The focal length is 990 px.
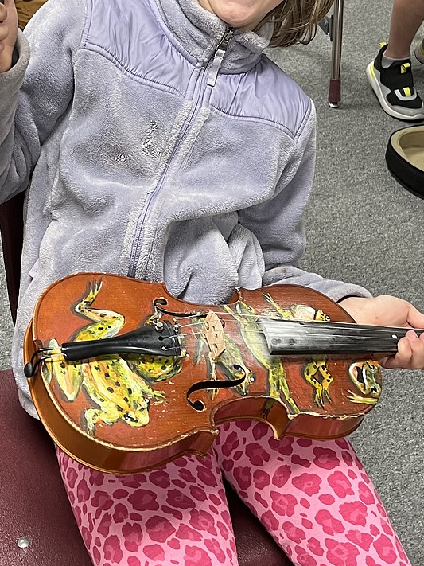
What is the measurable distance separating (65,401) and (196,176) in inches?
13.3

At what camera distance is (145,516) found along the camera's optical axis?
0.95m

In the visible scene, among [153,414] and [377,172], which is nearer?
[153,414]

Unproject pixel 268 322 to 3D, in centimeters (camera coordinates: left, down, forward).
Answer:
(-6, 4, 99)

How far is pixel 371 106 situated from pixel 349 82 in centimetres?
14

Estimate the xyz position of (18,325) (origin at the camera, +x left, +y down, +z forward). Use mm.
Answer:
(207, 46, 1057)

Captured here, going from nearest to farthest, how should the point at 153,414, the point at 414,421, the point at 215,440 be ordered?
the point at 153,414
the point at 215,440
the point at 414,421

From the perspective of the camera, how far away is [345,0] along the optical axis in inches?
126

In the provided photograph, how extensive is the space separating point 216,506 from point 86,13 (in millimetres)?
534

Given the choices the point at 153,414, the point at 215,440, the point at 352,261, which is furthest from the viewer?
the point at 352,261

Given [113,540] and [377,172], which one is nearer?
[113,540]

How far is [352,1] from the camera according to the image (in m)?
3.19

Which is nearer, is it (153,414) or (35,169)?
(153,414)

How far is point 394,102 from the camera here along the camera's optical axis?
257cm

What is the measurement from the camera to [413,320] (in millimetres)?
1062

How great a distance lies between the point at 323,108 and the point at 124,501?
5.92 feet

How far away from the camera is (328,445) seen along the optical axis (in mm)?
1047

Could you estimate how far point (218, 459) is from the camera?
106 cm

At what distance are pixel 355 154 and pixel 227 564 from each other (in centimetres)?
160

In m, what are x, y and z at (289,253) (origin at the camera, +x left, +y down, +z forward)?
(-0.09, -0.04, 1.17)

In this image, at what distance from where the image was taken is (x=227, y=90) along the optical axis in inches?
43.8

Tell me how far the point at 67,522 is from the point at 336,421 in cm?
28

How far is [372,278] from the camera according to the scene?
2.02 meters
